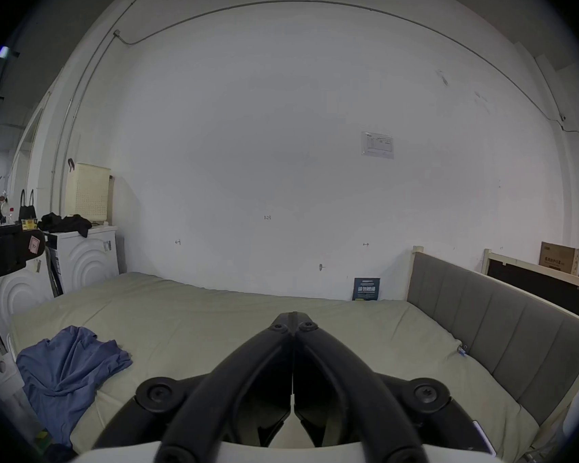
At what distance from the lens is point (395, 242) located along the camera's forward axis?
3.657 ft

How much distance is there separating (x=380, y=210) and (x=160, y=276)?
63.89 inches

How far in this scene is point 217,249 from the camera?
3.906ft

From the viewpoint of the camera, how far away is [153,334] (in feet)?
1.858

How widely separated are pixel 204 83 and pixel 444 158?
1.874 meters

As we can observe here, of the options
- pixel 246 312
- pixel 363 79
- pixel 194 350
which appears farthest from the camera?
pixel 363 79

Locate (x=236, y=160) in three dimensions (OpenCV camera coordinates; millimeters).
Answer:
(-335, -445, 1140)

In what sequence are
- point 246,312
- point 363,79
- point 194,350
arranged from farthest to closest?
1. point 363,79
2. point 246,312
3. point 194,350

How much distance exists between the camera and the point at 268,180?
44.79 inches

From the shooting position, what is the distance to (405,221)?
1100 mm

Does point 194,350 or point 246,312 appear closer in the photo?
point 194,350

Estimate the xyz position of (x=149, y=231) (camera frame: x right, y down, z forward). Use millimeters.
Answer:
(-1070, -3, 1224)

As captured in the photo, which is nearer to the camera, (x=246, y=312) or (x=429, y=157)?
(x=246, y=312)

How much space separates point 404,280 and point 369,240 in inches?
15.30

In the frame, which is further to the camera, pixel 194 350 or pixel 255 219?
pixel 255 219

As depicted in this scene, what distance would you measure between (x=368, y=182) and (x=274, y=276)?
826 millimetres

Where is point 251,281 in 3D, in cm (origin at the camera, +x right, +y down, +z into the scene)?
(-24.2, 31.5, 118.9)

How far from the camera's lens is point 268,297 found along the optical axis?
1.084 metres

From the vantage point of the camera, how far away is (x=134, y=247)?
124.7cm

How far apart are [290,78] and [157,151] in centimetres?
110.8

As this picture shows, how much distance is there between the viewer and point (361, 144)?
3.545 feet

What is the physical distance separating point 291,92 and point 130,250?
5.667ft

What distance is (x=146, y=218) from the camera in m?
1.218
